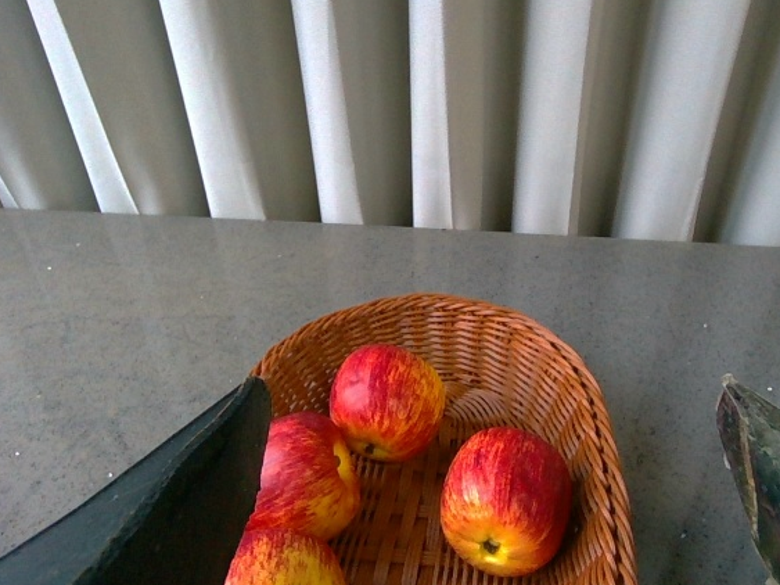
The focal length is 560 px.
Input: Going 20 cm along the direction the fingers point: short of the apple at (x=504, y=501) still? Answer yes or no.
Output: No.
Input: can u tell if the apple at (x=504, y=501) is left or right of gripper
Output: right
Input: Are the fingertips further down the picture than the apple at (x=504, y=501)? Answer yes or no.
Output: No.
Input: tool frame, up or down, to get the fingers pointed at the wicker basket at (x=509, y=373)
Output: down
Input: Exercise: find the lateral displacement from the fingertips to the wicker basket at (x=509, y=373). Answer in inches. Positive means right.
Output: 1.8
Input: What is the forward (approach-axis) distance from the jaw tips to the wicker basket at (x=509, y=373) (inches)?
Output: 9.9
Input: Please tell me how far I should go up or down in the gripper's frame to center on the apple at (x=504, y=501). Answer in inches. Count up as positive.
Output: -6.3
